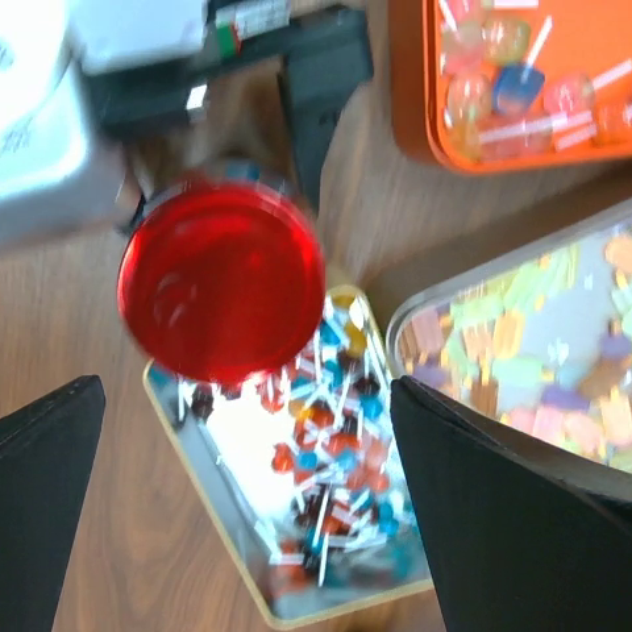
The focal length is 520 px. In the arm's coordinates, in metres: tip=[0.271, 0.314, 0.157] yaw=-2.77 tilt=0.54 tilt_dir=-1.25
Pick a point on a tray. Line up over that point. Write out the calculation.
Tray: at (236, 454)
Where the gripper would land: (243, 367)
Offset right in the picture ~ -0.004 m
Offset up in the picture ~ -0.117 m
Picture right, in the arm's axes = (cos(yaw), sin(yaw)) = (cos(-2.77), sin(-2.77)) = (-0.932, -0.363)
Picture up, in the arm's axes = (-sin(yaw), cos(yaw)) = (0.363, -0.932)
Move = offset right * picture right + offset up * picture up = -0.004 * (-0.932, -0.363) + (-0.117) * (0.363, -0.932) = (-0.039, 0.110) m
New position = tip + move = (0.271, 0.314) + (-0.039, 0.110) = (0.232, 0.424) m
Length of the move = sqrt((-0.039)**2 + 0.110**2) = 0.117 m
Lined up before moving (within 0.02 m)? 0.117 >= 0.02, so no
